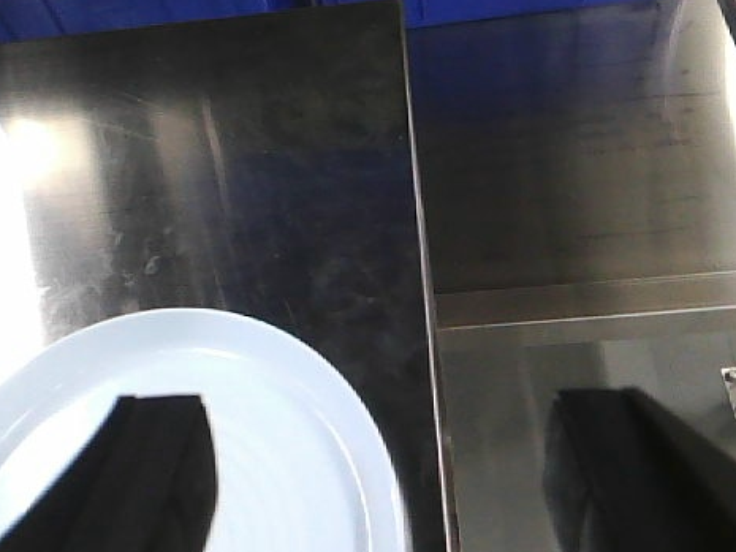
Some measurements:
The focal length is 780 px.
pixel (676,366) camera distance: 112 cm.
pixel (271,253)/pixel (5,544) closer to camera: Pixel (5,544).
pixel (542,32) or pixel (260,437) farther away: Pixel (542,32).
range to pixel (306,298): 34 cm.
pixel (5,544) → pixel (271,253) length: 28 cm.
camera depth of pixel (37,397): 32 cm.
point-to-point distance pixel (260,437)–pixel (542,32): 82 cm.
